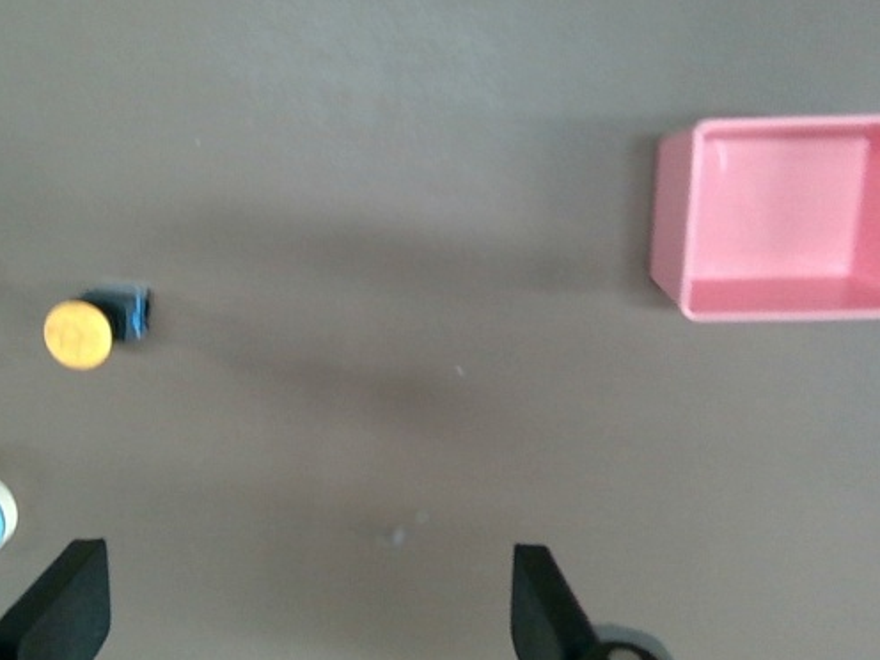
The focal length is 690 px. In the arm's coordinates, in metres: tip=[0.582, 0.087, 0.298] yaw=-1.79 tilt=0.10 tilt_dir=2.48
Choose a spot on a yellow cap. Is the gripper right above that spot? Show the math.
Yellow cap: pixel (77, 330)
Where the gripper would land: (361, 306)
Error right in the image ≈ -0.160 m
Error up in the image ≈ 0.002 m
Image right, in the arm's axes = (cos(yaw), sin(yaw)) = (cos(-1.79), sin(-1.79)) = (-0.217, -0.976)
Image up, in the arm's axes = (-sin(yaw), cos(yaw)) = (0.976, -0.217)
Move = error right × image right + error up × image up = -0.160 × (-0.217, -0.976) + 0.002 × (0.976, -0.217) = (0.037, 0.156) m
Target = tip + move = (0.582, 0.087) + (0.037, 0.156) = (0.619, 0.243) m
Distance to move = √(0.037² + 0.156²) = 0.160 m
Lined up (within 0.02 m)? 0.160 ≥ 0.02, so no
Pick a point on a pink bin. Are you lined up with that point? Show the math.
Pink bin: pixel (790, 219)
Where the gripper would land: (361, 306)
Error right in the image ≈ 0.275 m
Error up in the image ≈ 0.056 m
Image right, in the arm's axes = (cos(yaw), sin(yaw)) = (cos(-1.79), sin(-1.79)) = (-0.217, -0.976)
Image up, in the arm's axes = (-sin(yaw), cos(yaw)) = (0.976, -0.217)
Move = error right × image right + error up × image up = 0.275 × (-0.217, -0.976) + 0.056 × (0.976, -0.217) = (-0.005, -0.281) m
Target = tip + move = (0.582, 0.087) + (-0.005, -0.281) = (0.577, -0.194) m
Distance to move = √((-0.005)² + (-0.281)²) = 0.281 m
Lined up (within 0.02 m)? 0.281 ≥ 0.02, so no
